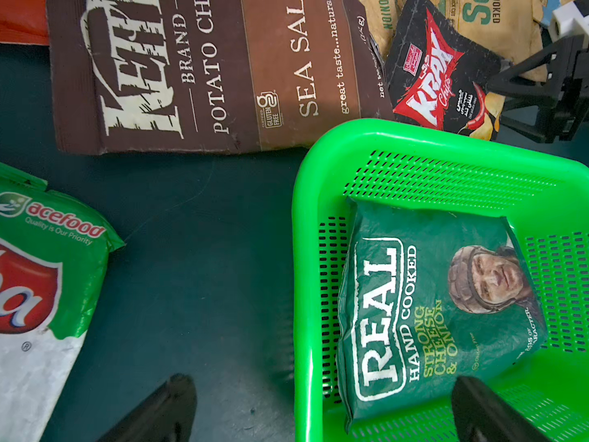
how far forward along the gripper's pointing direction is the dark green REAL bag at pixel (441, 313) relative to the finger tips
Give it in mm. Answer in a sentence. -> The fingertips would draw level with the dark green REAL bag at pixel (441, 313) after a forward move of 157 millimetres.
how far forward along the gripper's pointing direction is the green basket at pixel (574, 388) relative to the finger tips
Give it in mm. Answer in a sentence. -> The fingertips would draw level with the green basket at pixel (574, 388) after a forward move of 136 millimetres.
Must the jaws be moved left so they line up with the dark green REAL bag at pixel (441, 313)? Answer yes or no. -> No.
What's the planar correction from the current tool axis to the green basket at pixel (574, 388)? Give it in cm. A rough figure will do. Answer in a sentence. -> It's 28 centimetres to the right and 19 centimetres down in the gripper's frame.
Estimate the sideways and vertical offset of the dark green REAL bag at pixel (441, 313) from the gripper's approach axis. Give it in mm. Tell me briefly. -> It's 121 millimetres to the right and 105 millimetres down.
